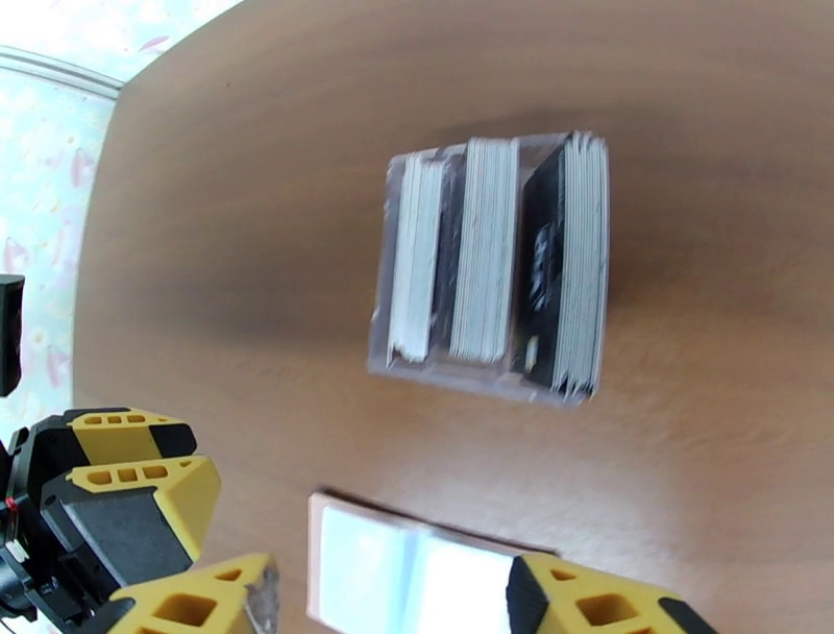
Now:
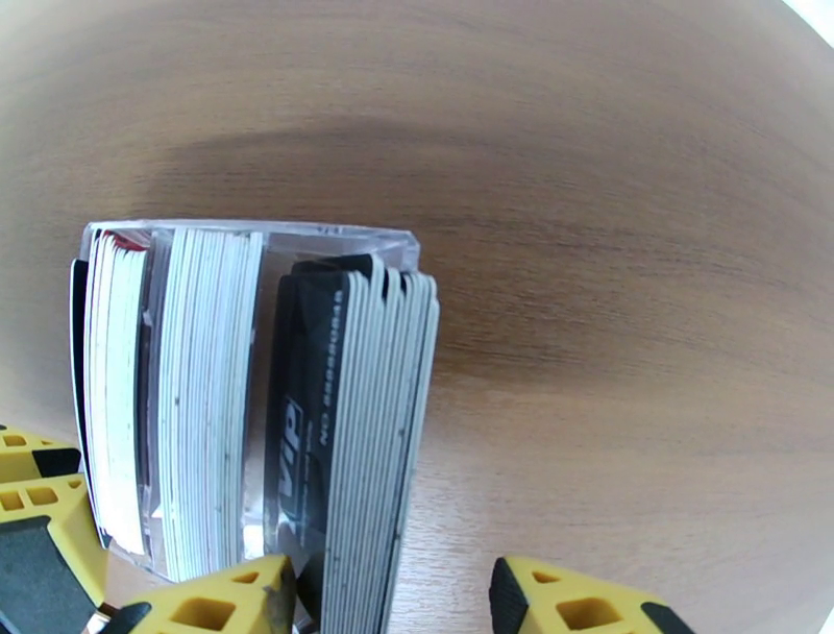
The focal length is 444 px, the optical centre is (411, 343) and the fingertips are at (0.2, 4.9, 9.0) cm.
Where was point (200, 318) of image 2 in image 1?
[488, 180]
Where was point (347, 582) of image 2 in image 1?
[574, 323]
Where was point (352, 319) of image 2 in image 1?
[568, 163]
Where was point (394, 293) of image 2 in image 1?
[583, 150]
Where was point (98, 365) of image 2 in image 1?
[411, 224]
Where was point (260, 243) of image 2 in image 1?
[516, 144]
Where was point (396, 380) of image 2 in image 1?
[591, 188]
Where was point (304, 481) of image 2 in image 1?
[548, 270]
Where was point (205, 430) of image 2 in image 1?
[491, 237]
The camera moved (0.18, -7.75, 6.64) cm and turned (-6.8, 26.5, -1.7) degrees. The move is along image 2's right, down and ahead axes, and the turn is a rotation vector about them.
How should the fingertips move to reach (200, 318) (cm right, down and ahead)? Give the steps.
Match in image 1: (488, 180)
Lens distortion: too large to triangulate
Depth ≈ 8.3 cm
Right of the camera ≈ -4.3 cm
Down from the camera ≈ -0.5 cm
From the fingertips = (right, down, depth) − fingertips = (-4.3, -0.5, 8.3) − (0.2, 4.9, 9.0) = (-4.5, -5.4, -0.7) cm
Would closing now pinch that exact spot? no
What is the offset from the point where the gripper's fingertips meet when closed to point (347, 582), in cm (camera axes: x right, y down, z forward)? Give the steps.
Match in image 1: (574, 323)
Lens distortion: too large to triangulate
Depth ≈ 7.8 cm
Right of the camera ≈ -1.3 cm
Down from the camera ≈ 4.8 cm
From the fingertips = (right, down, depth) − fingertips = (-1.3, 4.8, 7.8) − (0.2, 4.9, 9.0) = (-1.5, -0.1, -1.2) cm
Would closing now pinch that exact spot? yes
